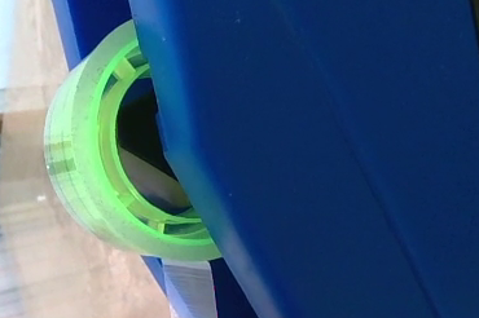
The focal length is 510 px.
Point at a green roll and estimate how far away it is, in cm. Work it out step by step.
Pixel: (96, 158)
Endpoints: (78, 65), (150, 255)
Size in pixels = √((150 − 78)² + (255 − 65)²) = 203 px
True size ≈ 3.2 cm
Depth = focal length × true size ÷ size in pixels = 510 × 3.2 ÷ 203 = 8.0 cm
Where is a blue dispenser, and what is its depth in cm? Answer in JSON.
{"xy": [363, 182], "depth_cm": 8.0}
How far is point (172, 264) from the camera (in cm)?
9.6
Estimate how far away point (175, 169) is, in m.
0.077
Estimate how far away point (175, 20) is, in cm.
6.9
